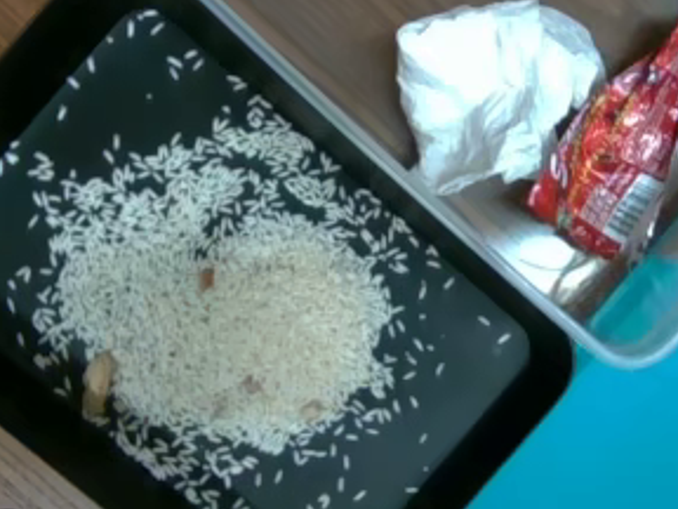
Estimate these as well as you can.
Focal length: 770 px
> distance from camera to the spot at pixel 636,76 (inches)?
Around 12.5 in
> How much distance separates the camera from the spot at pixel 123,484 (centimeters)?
Around 36.1 cm
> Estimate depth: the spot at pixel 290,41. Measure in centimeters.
Around 36.3 cm
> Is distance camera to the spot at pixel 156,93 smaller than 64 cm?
Yes
